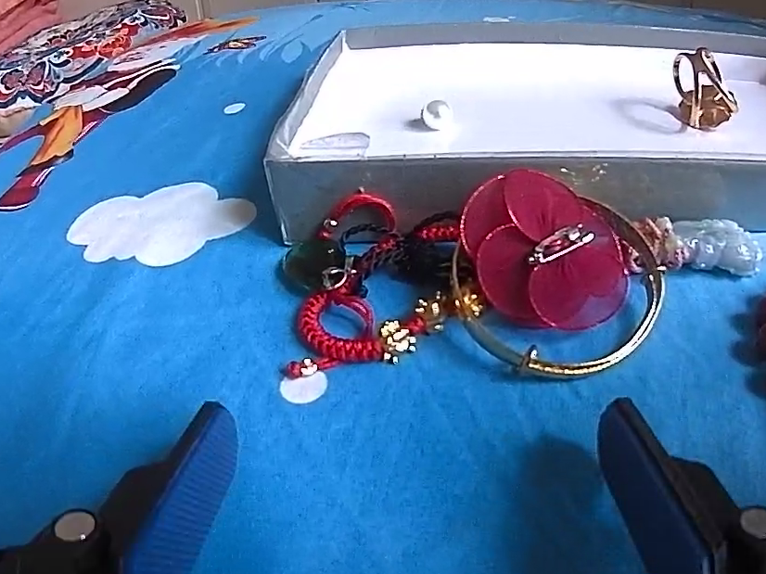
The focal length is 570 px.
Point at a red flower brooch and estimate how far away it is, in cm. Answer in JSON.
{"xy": [546, 258], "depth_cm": 14.7}
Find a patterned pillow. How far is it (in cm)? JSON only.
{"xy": [51, 61], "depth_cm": 58.3}
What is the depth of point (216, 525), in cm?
11.3
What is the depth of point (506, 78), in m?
0.302
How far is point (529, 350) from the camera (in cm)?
13.9
